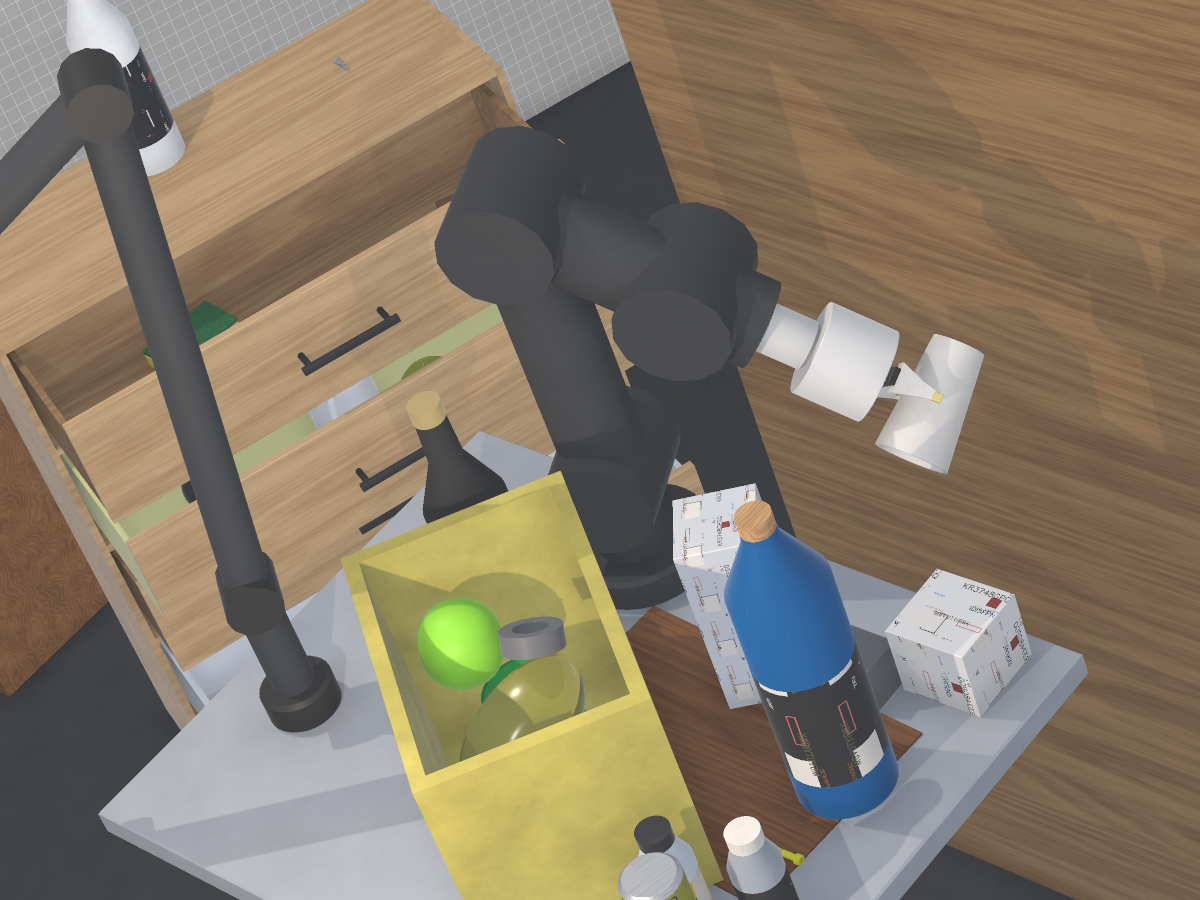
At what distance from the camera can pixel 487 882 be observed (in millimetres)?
2829

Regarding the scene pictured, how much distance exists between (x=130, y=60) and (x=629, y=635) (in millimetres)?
1247

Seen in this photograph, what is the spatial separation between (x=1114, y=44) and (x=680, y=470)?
1.391m

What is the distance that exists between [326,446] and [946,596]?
1.207m

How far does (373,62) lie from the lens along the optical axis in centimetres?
419.9

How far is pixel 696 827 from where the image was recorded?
285.1 centimetres

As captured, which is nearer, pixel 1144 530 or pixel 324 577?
pixel 1144 530

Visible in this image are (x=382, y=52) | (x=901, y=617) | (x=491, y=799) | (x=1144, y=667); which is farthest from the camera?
(x=382, y=52)

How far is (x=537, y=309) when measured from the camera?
9.722 feet

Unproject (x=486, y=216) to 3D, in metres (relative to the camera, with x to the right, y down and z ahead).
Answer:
(-0.092, -0.190, 2.877)

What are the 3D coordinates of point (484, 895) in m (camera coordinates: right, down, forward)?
(-0.093, 0.358, 2.837)

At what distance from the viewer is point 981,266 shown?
329.7 cm

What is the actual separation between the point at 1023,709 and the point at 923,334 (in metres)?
0.596

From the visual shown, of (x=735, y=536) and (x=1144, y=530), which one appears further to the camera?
(x=1144, y=530)

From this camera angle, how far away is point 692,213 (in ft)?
9.676

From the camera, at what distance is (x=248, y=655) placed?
4423mm

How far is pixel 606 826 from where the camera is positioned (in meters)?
2.825

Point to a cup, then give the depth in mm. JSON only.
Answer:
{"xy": [930, 420], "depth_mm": 2951}
